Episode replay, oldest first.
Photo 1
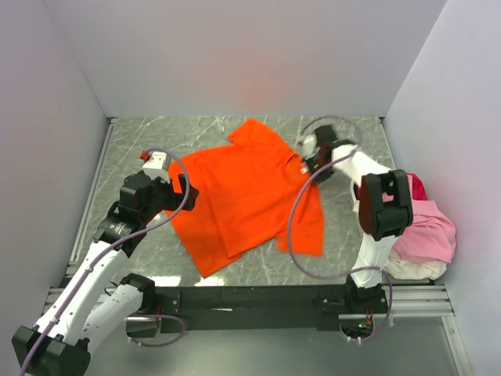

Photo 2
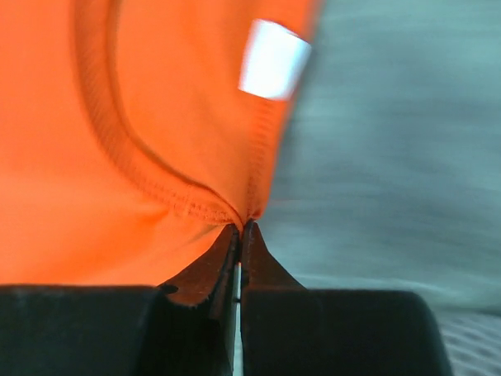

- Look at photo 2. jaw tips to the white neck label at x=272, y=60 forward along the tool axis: 0.048 m.
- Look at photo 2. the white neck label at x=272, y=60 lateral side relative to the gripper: Right.
